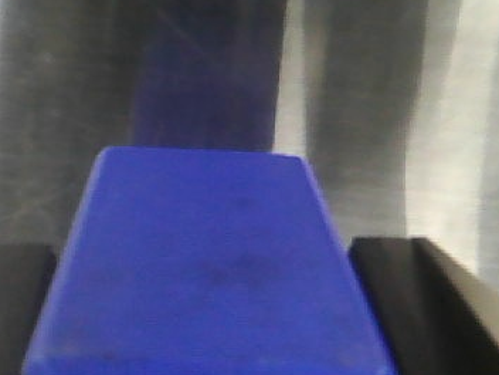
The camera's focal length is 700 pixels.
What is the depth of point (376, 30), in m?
0.171
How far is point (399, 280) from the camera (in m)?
0.094
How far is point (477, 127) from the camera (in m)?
0.178
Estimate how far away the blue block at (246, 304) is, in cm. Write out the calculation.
Real size ≈ 3.7 cm
Opposite edges: (46, 304), (366, 304)
Size in pixels = 366 − 46 = 320 px
Distance from the camera = focal length × real size / size in pixels = 700 × 3.7 / 320 = 8.1 cm
